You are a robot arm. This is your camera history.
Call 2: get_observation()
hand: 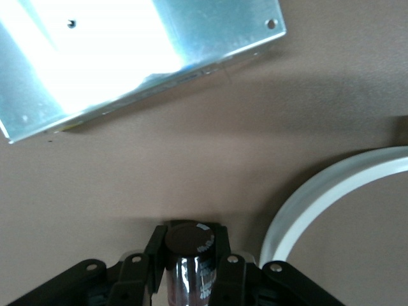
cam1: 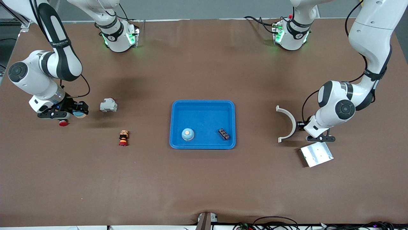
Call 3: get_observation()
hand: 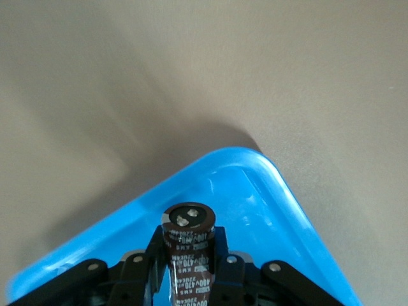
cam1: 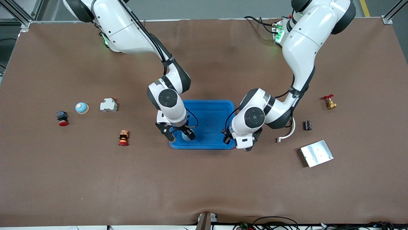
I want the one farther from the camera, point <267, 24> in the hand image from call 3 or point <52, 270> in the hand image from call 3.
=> Point <52, 270> in the hand image from call 3
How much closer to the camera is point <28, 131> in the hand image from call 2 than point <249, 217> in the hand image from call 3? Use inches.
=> 4.3 in
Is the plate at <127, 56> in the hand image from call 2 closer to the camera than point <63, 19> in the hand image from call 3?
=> Yes
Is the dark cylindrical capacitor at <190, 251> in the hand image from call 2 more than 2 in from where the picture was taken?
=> Yes
